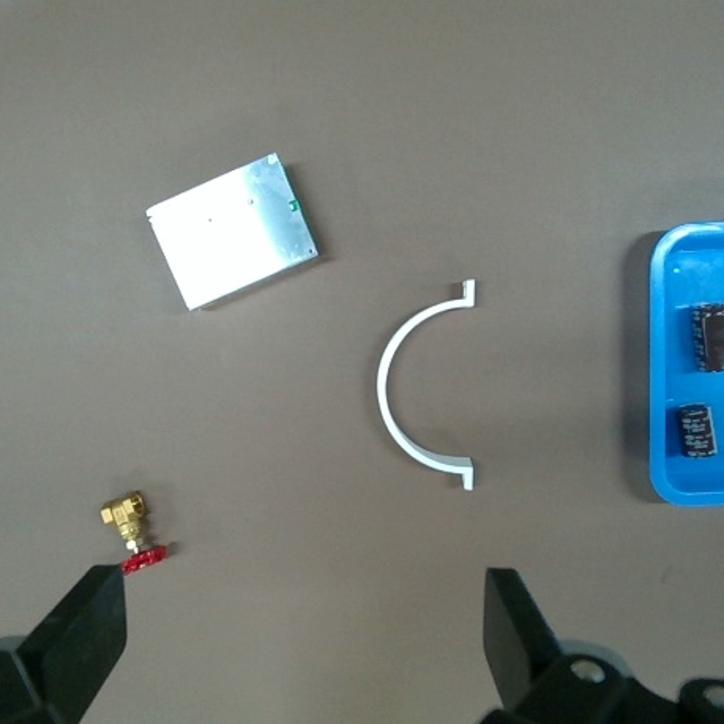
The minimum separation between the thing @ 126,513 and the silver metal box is 7.9 inches.
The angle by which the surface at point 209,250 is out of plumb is 88°.
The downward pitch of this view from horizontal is 84°.
